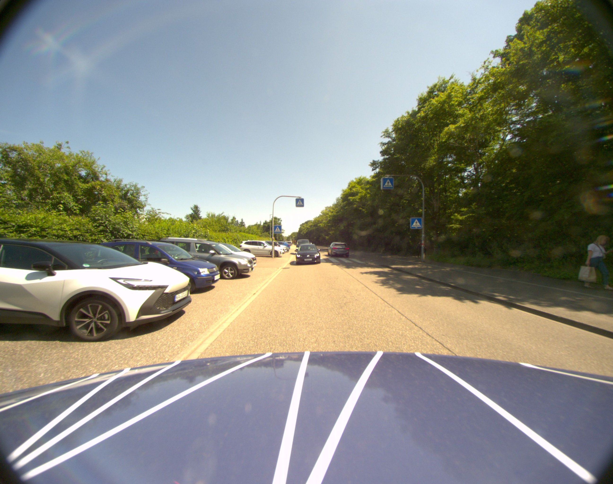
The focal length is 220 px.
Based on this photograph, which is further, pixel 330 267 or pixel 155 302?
pixel 330 267

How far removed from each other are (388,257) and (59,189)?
24174 mm

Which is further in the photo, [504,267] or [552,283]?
[504,267]

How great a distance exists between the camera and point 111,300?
3.29m

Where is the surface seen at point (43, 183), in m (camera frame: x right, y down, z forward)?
(-12.82, -2.93, 10.44)

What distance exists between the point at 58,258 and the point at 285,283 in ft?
21.3

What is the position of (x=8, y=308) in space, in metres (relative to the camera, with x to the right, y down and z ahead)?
(-4.35, 0.93, 3.13)

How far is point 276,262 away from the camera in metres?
18.0

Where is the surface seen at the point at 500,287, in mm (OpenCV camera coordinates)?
(6812, 1534, 7622)

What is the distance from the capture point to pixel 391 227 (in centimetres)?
2652

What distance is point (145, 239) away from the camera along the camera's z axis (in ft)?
35.6

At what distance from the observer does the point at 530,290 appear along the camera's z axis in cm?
709

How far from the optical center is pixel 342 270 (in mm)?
12714

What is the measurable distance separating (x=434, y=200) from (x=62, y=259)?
20755 millimetres

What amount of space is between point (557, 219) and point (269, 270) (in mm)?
13291

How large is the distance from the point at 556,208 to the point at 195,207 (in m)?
82.2

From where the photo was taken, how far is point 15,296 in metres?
3.13

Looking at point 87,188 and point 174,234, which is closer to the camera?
point 87,188

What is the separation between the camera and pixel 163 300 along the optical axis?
3.80m

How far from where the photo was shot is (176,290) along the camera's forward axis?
13.6 feet

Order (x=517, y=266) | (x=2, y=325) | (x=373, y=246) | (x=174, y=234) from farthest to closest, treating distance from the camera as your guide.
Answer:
(x=373, y=246) > (x=174, y=234) > (x=517, y=266) > (x=2, y=325)

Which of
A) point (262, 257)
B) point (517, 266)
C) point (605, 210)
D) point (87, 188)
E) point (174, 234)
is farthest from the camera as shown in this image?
point (262, 257)

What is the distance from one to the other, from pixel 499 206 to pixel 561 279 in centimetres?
624
